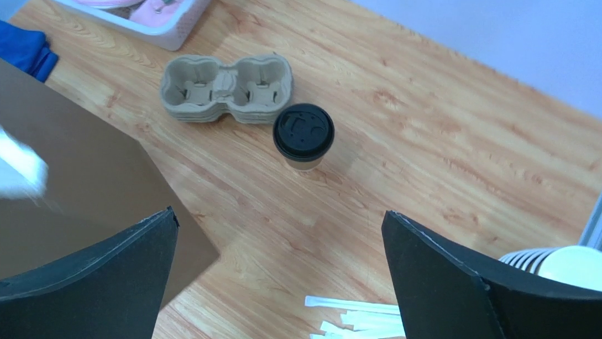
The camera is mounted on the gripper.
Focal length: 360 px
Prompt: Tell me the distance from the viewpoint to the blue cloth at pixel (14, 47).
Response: 643 millimeters

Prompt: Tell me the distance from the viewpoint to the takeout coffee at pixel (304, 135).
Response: 502 millimeters

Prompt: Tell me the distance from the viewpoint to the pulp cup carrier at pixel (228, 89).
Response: 555 millimeters

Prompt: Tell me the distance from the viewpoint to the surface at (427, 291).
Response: 106 millimeters

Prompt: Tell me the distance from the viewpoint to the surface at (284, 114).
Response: 510 millimeters

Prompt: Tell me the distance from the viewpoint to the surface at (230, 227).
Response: 564 millimeters

